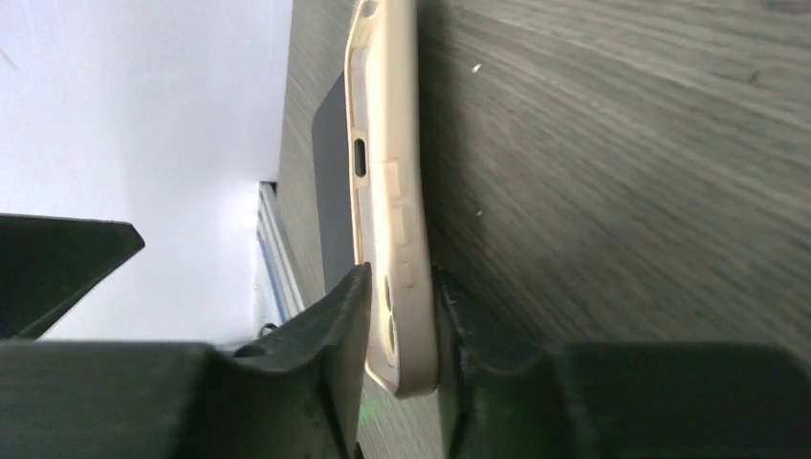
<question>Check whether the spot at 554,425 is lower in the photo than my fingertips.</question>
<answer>yes</answer>
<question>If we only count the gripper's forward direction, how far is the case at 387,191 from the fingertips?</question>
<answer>7 mm</answer>
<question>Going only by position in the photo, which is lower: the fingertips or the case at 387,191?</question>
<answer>the fingertips</answer>
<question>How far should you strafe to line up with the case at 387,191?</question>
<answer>3 mm to the left</answer>
